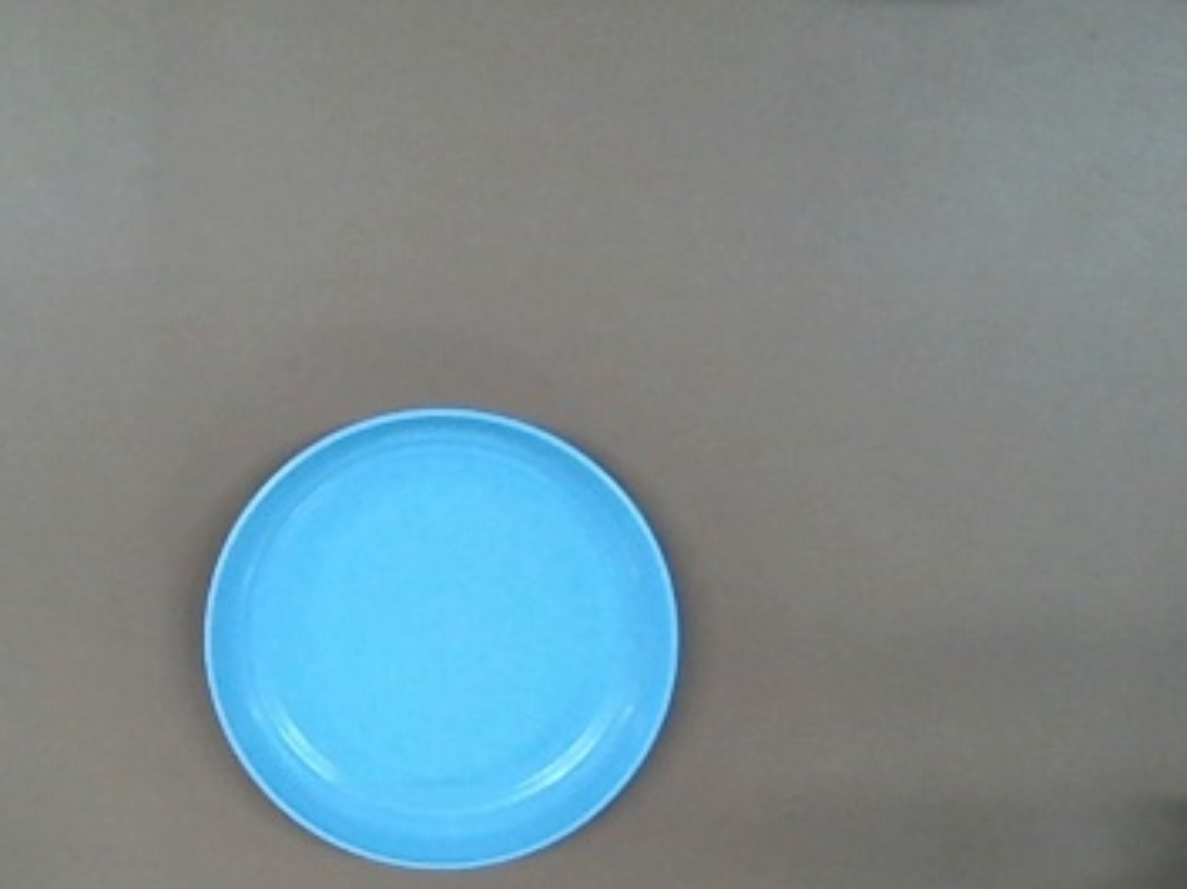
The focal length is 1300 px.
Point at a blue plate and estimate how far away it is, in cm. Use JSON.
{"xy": [444, 608], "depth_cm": 56.1}
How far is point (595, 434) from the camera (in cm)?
55.1
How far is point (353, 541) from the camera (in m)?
0.556
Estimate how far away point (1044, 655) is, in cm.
56.3
